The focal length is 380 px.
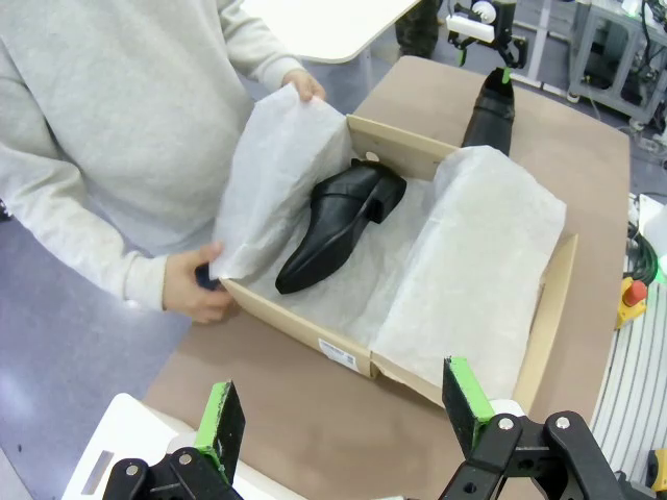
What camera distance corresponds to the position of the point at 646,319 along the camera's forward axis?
0.573 meters

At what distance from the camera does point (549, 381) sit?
1.486 feet

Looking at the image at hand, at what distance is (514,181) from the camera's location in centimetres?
49.1

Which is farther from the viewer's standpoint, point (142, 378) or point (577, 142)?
point (142, 378)

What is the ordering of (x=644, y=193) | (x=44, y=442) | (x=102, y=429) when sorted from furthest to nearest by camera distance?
(x=644, y=193), (x=44, y=442), (x=102, y=429)

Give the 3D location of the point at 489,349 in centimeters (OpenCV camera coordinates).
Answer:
(19.9, 11.9, 44.6)

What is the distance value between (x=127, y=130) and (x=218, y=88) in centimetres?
17.3

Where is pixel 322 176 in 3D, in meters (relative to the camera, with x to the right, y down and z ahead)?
(-0.017, -0.125, 0.588)

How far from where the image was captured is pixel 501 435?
87 millimetres

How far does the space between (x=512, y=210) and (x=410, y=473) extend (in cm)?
37.9

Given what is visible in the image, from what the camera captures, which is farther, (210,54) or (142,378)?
(142,378)

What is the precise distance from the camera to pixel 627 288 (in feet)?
1.773

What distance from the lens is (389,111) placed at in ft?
2.467

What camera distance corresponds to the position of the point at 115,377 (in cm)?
150.3

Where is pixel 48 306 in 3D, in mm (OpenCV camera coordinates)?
(-1646, 294, 1737)

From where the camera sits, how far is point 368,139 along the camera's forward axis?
60.3 centimetres

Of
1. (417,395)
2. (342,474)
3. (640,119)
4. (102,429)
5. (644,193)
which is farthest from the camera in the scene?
(640,119)

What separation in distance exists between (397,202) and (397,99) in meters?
0.304

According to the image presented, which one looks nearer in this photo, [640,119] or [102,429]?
[102,429]

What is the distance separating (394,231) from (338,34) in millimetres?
658

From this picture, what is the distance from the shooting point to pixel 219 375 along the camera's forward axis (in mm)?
515

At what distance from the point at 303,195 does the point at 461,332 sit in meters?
0.299

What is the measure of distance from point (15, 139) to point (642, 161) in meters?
2.655
